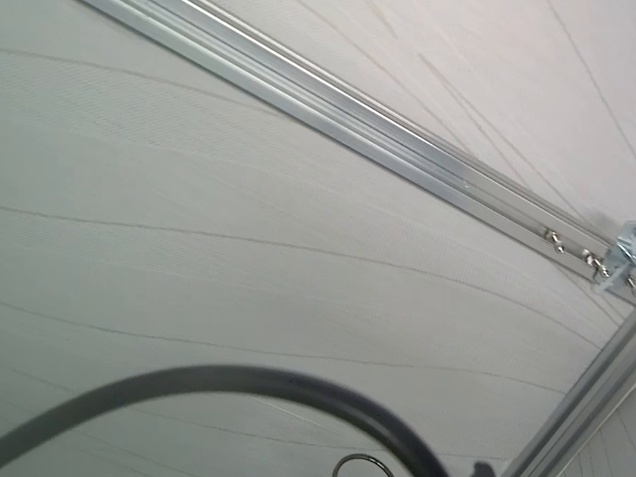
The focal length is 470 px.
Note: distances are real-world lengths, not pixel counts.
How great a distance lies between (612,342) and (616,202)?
5.70 inches

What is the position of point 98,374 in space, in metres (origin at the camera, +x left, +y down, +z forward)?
(0.198, 0.122, 0.533)

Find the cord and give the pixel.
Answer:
(201,380)

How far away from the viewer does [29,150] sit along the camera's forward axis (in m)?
0.445

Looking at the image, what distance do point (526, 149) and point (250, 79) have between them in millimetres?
216

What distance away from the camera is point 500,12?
0.321 m

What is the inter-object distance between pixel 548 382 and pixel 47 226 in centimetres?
48.0

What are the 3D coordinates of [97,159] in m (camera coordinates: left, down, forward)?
(0.165, -0.060, 0.438)

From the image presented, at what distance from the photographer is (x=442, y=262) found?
0.415 meters

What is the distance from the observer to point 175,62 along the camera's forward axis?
39.1cm

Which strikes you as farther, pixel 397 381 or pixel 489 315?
pixel 397 381

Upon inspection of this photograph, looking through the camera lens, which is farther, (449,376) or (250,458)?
(250,458)

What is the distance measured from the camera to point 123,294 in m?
0.490

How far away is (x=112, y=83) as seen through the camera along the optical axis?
1.339 feet

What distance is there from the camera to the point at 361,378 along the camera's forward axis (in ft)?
1.588

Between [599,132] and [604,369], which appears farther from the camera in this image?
[604,369]

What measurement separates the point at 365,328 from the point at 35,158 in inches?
11.71

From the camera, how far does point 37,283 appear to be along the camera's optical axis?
0.500m
